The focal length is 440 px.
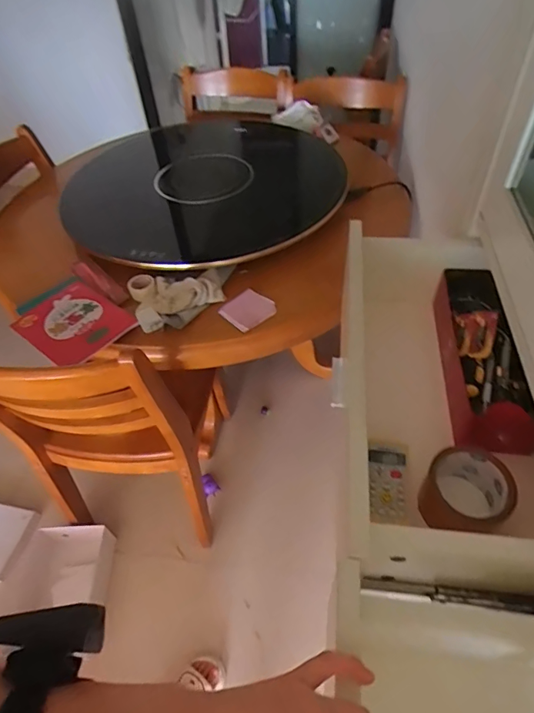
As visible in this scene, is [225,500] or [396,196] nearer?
[396,196]

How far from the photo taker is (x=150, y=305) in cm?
91.2

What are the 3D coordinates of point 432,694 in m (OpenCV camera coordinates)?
(0.157, 0.321, 0.420)

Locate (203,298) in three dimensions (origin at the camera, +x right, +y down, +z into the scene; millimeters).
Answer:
(-133, -122, 923)

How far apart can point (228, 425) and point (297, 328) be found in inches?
29.46

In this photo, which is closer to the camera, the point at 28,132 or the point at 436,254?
the point at 436,254

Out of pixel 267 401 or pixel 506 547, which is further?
pixel 267 401

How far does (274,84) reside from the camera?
148.0 centimetres

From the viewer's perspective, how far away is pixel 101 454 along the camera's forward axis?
42.04 inches

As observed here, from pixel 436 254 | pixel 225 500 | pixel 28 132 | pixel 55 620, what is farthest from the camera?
pixel 225 500

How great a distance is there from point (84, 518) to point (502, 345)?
46.40 inches

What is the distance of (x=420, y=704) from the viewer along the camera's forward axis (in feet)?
1.375

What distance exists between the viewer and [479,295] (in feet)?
2.343

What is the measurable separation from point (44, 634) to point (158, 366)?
0.635m

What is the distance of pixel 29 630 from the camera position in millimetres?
307

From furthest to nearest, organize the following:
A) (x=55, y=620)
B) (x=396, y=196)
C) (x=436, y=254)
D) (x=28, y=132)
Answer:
(x=28, y=132) > (x=396, y=196) > (x=436, y=254) > (x=55, y=620)

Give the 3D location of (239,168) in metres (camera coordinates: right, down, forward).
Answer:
(-0.068, -0.466, 1.090)

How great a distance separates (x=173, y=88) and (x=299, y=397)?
2013 mm

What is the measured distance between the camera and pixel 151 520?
1.297 m

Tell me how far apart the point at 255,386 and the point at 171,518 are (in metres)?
0.499

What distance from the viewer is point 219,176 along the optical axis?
42.89 inches

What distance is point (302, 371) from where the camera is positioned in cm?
152.3

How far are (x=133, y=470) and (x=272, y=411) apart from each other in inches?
22.98
